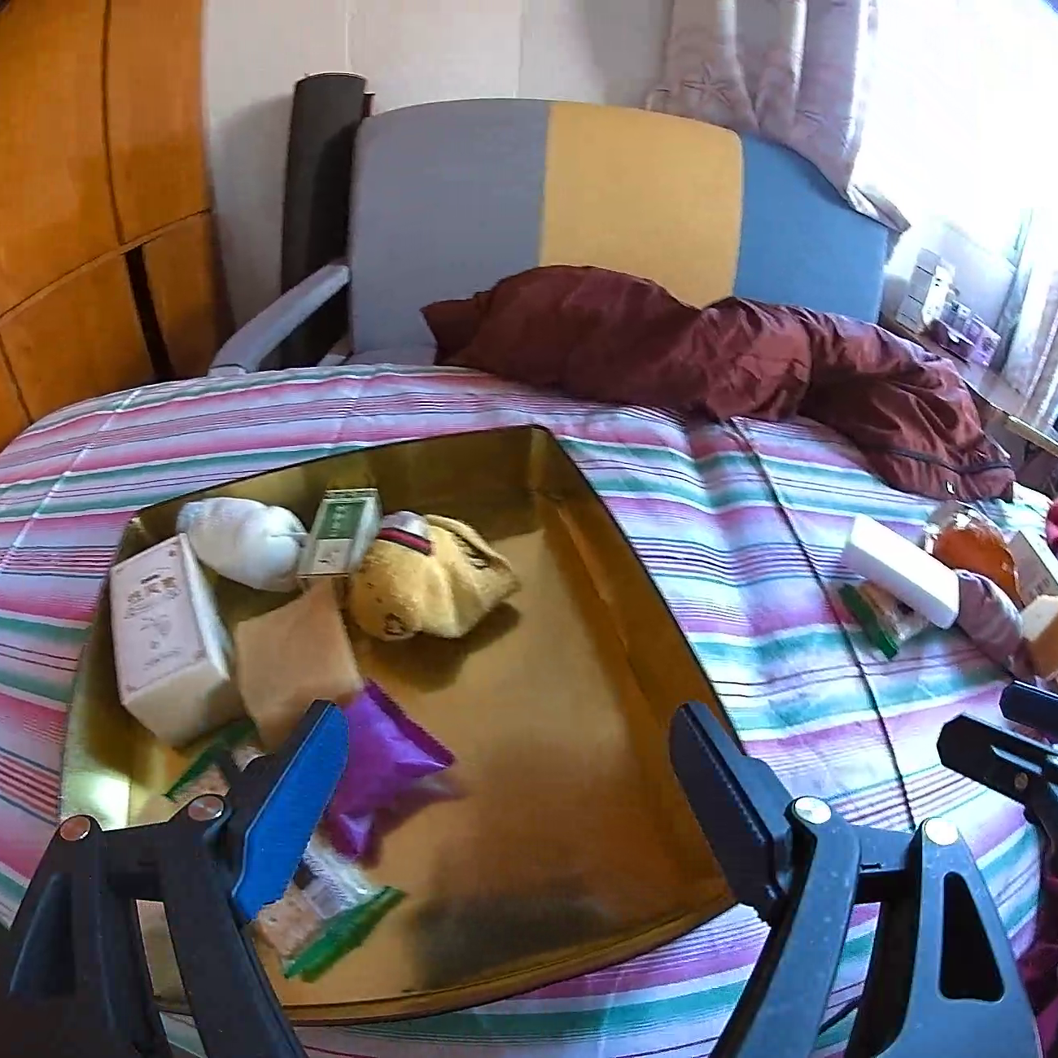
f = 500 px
1. How far does the chair at pixel [600, 188] lie from the point of view of this shot? I need it in mm. Answer in JSON.
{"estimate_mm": 710}
2. The gold tray at pixel [600, 521] — depth? I need it in mm. Answer in JSON.
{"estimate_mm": 258}
3. When you look at this photo, can you tell me which of the two, the pale box at pixel [168, 636] or the white sock ball at pixel [245, 540], is positioned farther away from the camera that took it? Answer in JSON.
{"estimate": "white sock ball"}
4. Which one is closer to the lens, the striped cloth at pixel [723, 521] or the green-and-white carton at pixel [339, 534], in this image? Answer in JSON.
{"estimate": "green-and-white carton"}
5. Please compare the purple packet at pixel [388, 766] and the yellow sock at pixel [436, 587] and say which is nearer to the camera. Answer in JSON.
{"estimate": "purple packet"}
6. From where this photo was taken, how far away is the maroon jacket at pixel [762, 349]? I need it in mm. Answer in JSON.
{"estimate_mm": 354}
